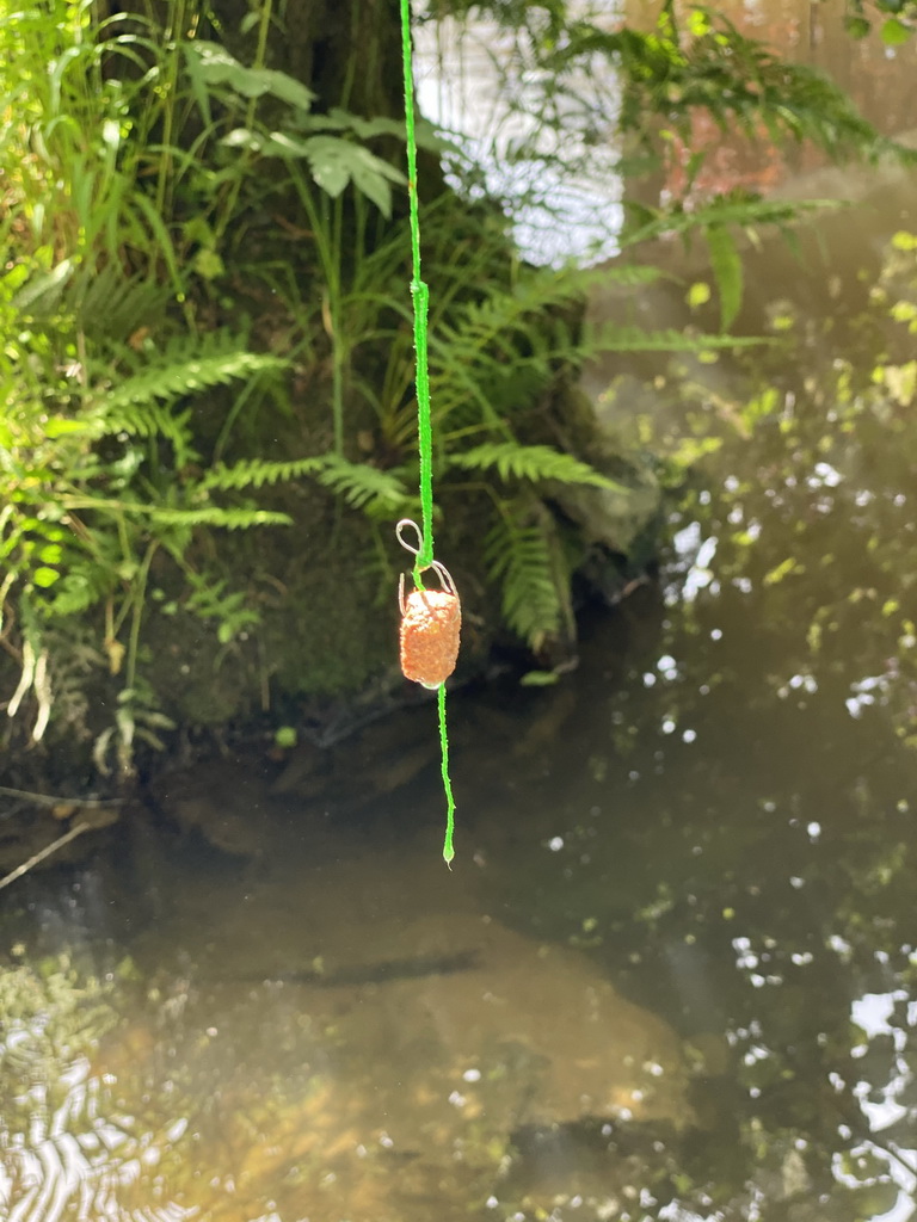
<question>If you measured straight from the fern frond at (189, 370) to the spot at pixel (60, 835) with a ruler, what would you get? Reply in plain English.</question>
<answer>approx 2.5 ft</answer>
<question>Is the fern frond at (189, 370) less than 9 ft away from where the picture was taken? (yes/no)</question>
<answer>Yes.</answer>
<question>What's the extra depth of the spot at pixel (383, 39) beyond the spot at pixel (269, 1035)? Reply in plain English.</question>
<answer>1.0 ft farther.</answer>
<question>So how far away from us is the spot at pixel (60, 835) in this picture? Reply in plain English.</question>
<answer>Depth: 6.7 ft.</answer>
